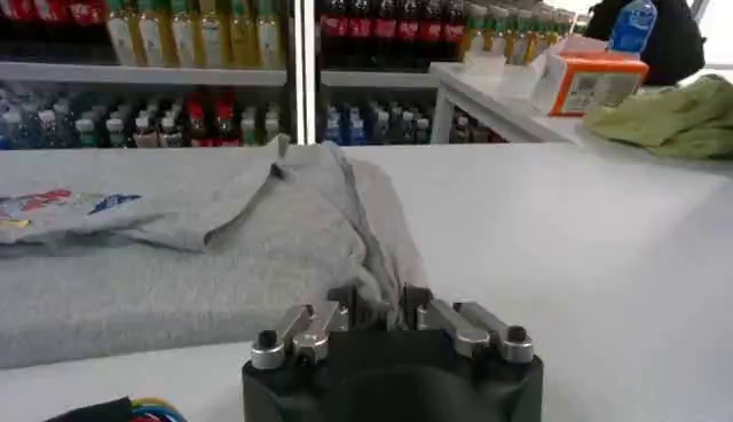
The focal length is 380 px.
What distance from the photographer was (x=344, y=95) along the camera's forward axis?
1.17 meters

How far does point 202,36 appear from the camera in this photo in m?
0.95

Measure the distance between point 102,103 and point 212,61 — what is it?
346 millimetres

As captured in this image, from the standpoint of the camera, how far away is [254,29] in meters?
0.97

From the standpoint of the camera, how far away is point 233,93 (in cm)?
108.5

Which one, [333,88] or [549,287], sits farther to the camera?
[333,88]

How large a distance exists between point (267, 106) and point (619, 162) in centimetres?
97.6

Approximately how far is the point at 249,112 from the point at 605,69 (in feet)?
2.89

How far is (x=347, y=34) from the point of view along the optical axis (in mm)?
1043

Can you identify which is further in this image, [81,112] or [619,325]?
[81,112]

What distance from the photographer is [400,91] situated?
3.886ft

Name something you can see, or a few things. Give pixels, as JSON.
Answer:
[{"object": "lime-green cloth", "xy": [675, 116]}]

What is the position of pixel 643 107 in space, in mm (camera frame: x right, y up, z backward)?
(353, 143, -486)

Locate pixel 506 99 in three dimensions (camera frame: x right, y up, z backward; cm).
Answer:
(24.6, 21.4, -68.3)

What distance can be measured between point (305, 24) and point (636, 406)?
38.47 inches

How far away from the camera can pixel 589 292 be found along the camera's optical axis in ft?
0.70

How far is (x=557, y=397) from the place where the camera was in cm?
16.0
